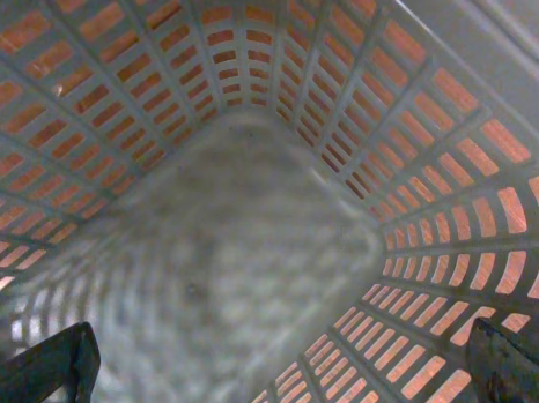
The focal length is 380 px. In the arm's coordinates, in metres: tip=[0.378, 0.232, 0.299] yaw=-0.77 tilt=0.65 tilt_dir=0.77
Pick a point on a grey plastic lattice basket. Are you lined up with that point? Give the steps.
Grey plastic lattice basket: at (360, 163)
Where the gripper would land if it went straight down: (277, 298)
Offset right in the image ≈ 0.069 m
Offset up in the image ≈ 0.117 m
Image right, in the arm's axes = (cos(yaw), sin(yaw)) = (cos(-0.77), sin(-0.77)) = (0.718, -0.696)
Image up, in the arm's axes = (-sin(yaw), cos(yaw)) = (0.696, 0.718)
Move = offset right × image right + offset up × image up = 0.069 × (0.718, -0.696) + 0.117 × (0.696, 0.718) = (0.131, 0.036) m
New position = tip + move = (0.378, 0.232) + (0.131, 0.036) = (0.509, 0.268) m
Distance to move = √(0.131² + 0.036²) = 0.136 m
Lined up (within 0.02 m)? 0.136 ≥ 0.02, so no
